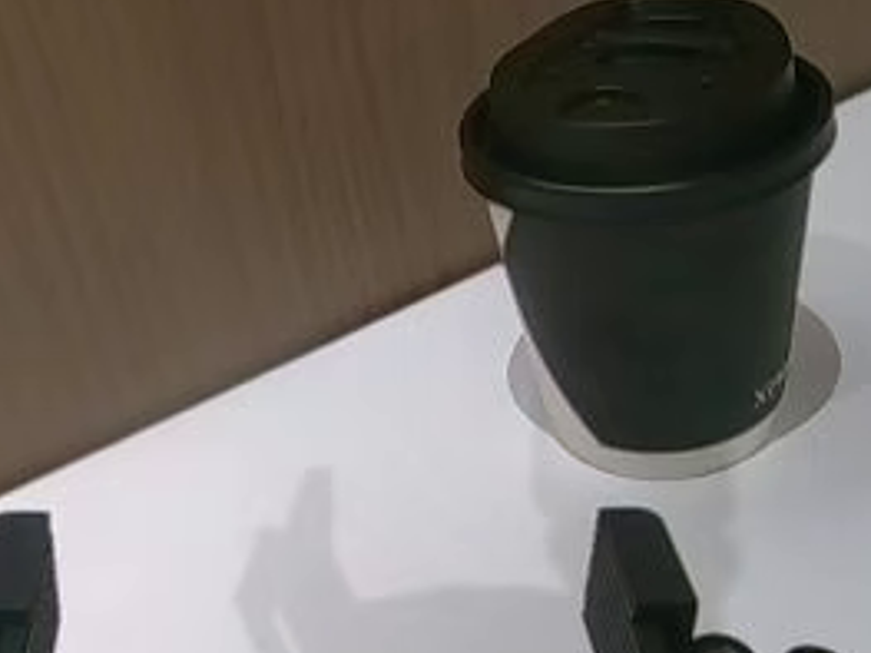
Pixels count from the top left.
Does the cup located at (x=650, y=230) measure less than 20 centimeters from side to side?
Yes.
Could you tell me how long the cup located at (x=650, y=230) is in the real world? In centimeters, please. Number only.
11.7
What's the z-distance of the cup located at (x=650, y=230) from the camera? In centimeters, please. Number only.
29.4
